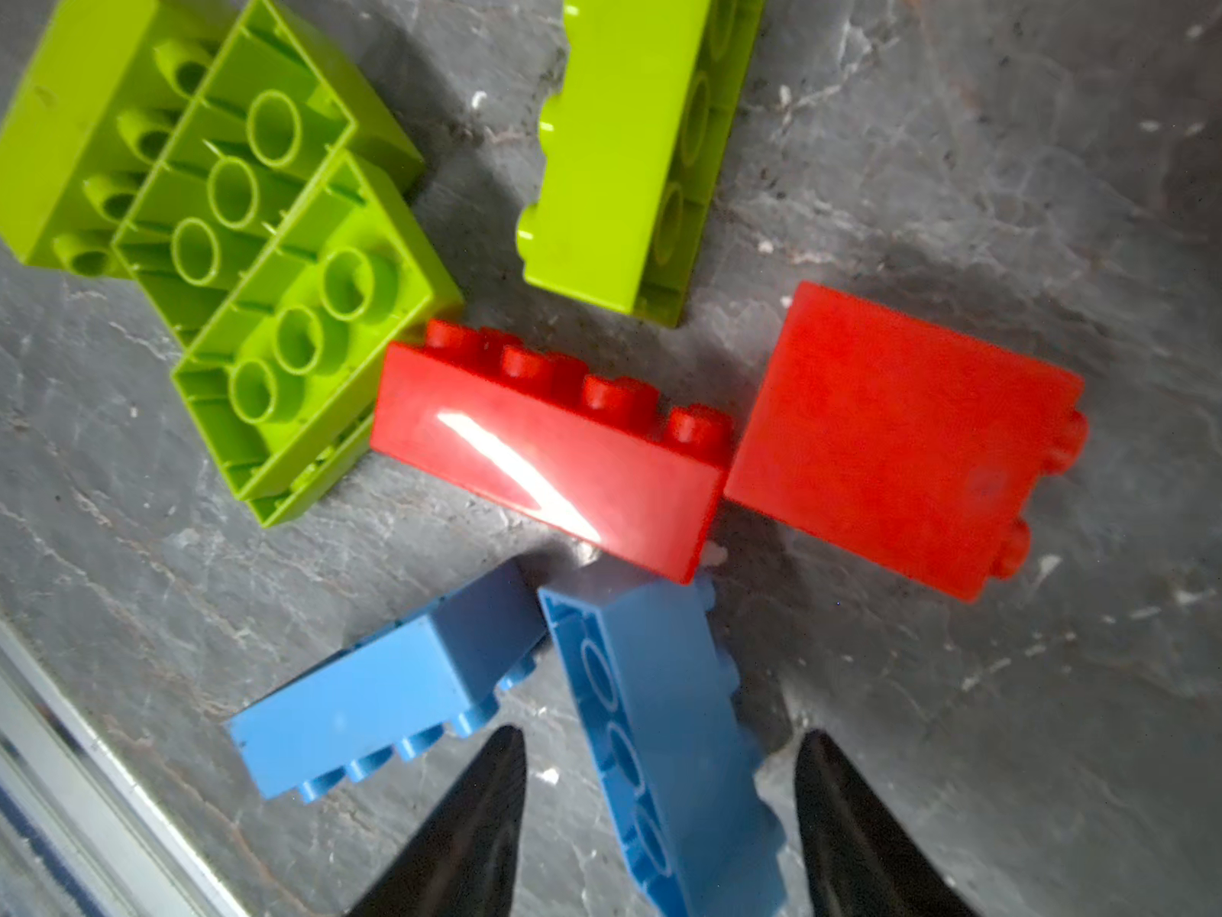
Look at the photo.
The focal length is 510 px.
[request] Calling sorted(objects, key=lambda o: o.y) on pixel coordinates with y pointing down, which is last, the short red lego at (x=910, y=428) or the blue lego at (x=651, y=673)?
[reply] The blue lego
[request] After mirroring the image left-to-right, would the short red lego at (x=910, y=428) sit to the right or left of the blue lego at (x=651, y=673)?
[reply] Left
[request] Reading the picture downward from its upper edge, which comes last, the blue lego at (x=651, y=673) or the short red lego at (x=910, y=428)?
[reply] The blue lego
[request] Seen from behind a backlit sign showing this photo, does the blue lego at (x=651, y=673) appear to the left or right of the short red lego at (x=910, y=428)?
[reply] Right
